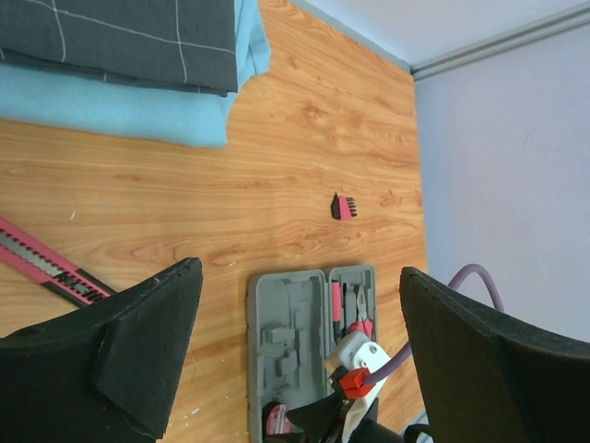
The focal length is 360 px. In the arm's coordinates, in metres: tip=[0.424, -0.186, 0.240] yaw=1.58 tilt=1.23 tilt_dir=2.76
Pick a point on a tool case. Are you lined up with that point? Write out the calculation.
Tool case: at (289, 304)
Spot straight below the gripper: (102, 276)
Offset right in the image ~ 0.224 m
Offset up in the image ~ -0.023 m
Image right, in the arm's axes = (cos(yaw), sin(yaw)) = (cos(1.58), sin(1.58)) = (-0.009, 1.000)
Image up, in the arm's axes = (-sin(yaw), cos(yaw)) = (-1.000, -0.009)
Move = offset right * image right + offset up * image up = 0.224 * (-0.009, 1.000) + (-0.023) * (-1.000, -0.009) = (0.021, 0.224) m
Target = tip + move = (0.424, -0.186) + (0.021, 0.224) = (0.445, 0.038) m
Length of the move = sqrt(0.021**2 + 0.224**2) = 0.225 m
Lined up (within 0.02 m)? 0.225 >= 0.02, so no
